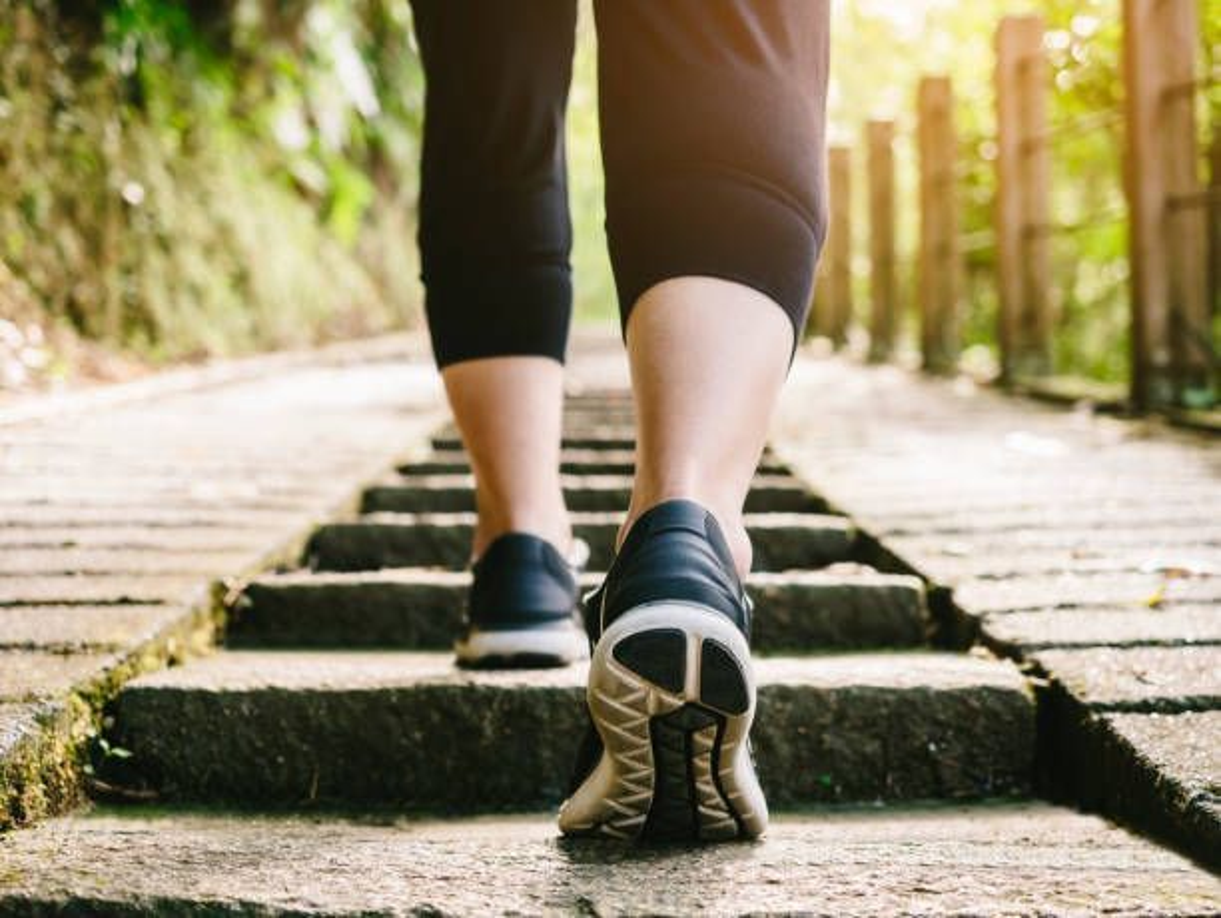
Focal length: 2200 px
Along the viewing direction, how far away is the point at (960, 789) in m? Return JSON. Answer: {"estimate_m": 1.73}
Where along the depth axis is the black sneaker seen at (667, 689), counting from the camera in m? Return JSON. Answer: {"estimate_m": 1.34}
the point at (765, 100) further from lens than the point at (146, 657)
Return JSON. Answer: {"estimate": false}
how far away is the point at (204, 707) from the camera in this shot
(in m) Return JSON. Answer: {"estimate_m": 1.73}
